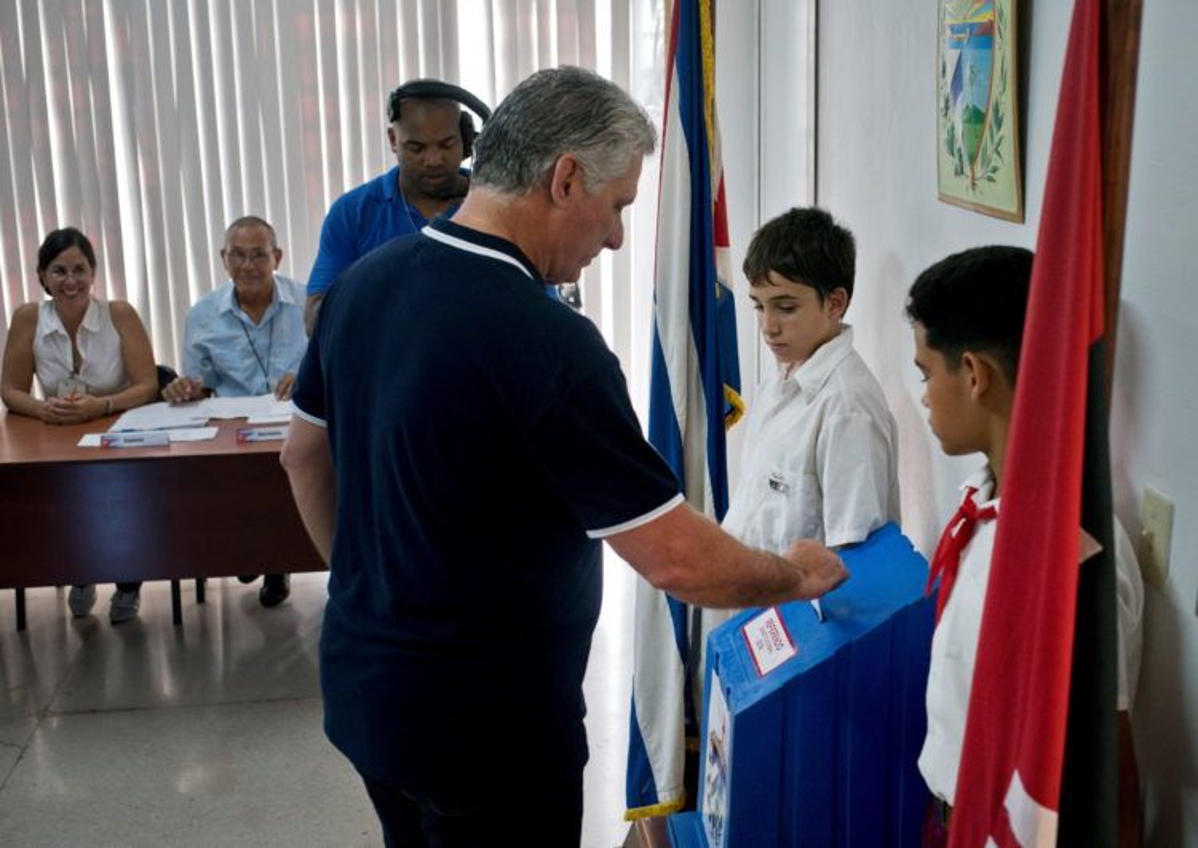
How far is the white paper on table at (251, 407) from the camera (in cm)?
395.9
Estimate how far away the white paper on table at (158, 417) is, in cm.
385.7
